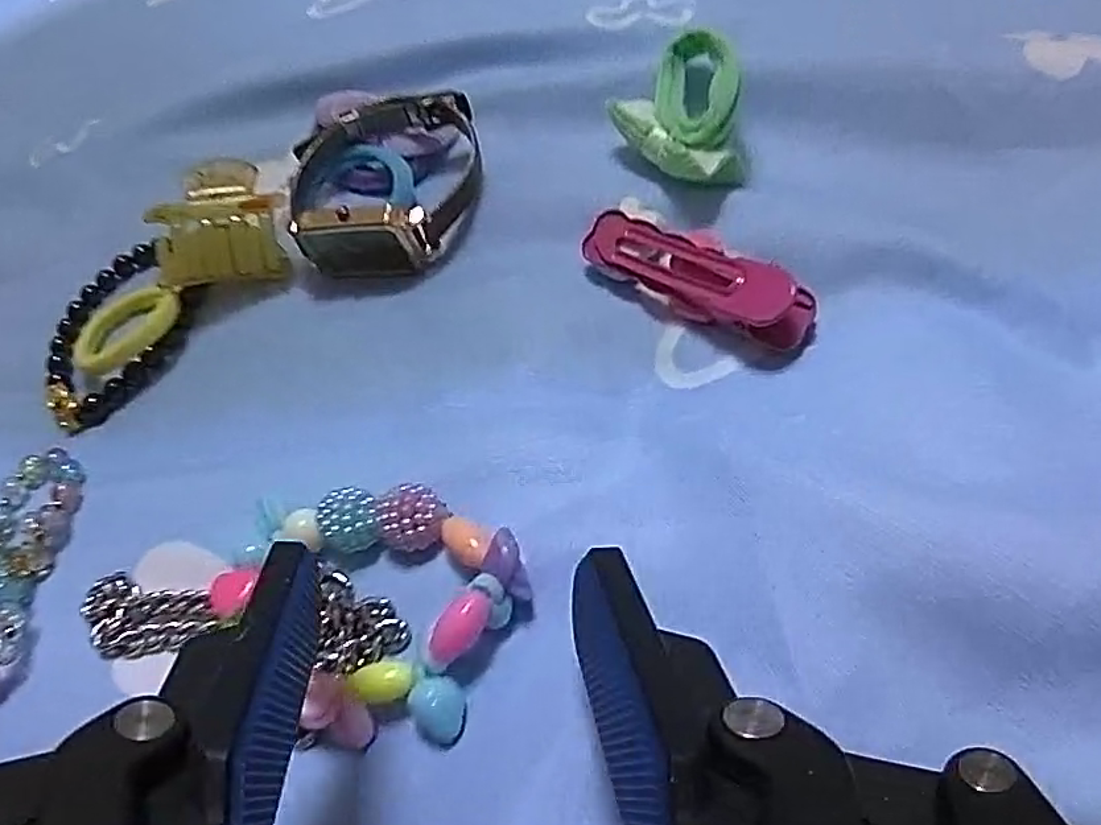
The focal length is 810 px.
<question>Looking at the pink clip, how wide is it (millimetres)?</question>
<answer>19 millimeters</answer>
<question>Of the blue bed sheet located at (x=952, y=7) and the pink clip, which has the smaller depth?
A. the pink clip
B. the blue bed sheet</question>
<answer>A</answer>
